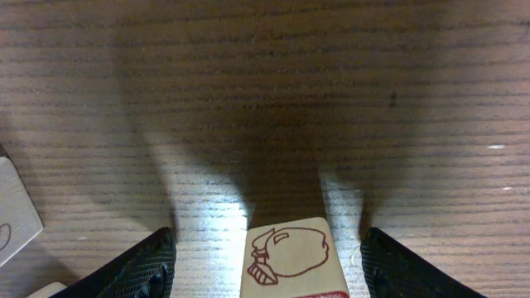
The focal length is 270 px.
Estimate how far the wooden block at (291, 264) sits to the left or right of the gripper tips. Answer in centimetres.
0.8cm right

